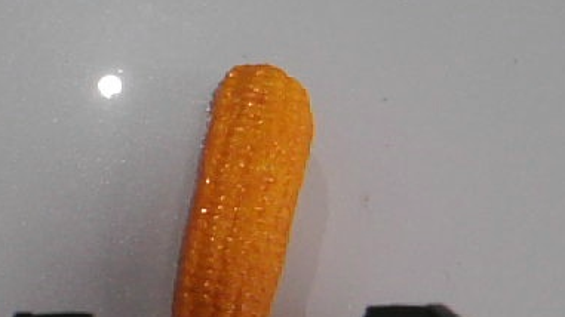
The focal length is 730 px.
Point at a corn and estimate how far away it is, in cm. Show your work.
Pixel: (258, 138)
Edges: (190, 216), (289, 237)
Size in the image = √((289 - 190)² + (237 - 216)²) = 101 px
Actual size ≈ 4.0 cm
Depth = focal length · actual size / size in the image = 730 · 4.0 / 101 = 28.9 cm
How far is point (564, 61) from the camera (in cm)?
35.4
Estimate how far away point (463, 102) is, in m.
0.346
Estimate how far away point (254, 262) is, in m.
0.276
